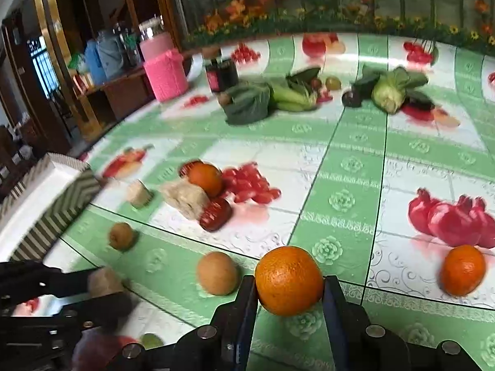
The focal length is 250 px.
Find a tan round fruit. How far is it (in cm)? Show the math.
Position in the image: (217, 275)
Endpoints: (217, 251), (217, 295)
Span in pixels = 295 − 251 = 44 px
Actual span ≈ 2.7 cm
Distance from the camera = focal length × actual span ÷ span in pixels = 250 × 2.7 ÷ 44 = 15.3 cm
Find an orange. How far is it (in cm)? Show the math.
Position in the image: (288, 277)
Endpoints: (272, 250), (303, 311)
Span in pixels = √((303 − 272)² + (311 − 250)²) = 68 px
Actual span ≈ 3.2 cm
Distance from the camera = focal length × actual span ÷ span in pixels = 250 × 3.2 ÷ 68 = 11.8 cm
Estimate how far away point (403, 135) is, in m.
0.260
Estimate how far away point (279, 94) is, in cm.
30.8
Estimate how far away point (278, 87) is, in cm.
32.2
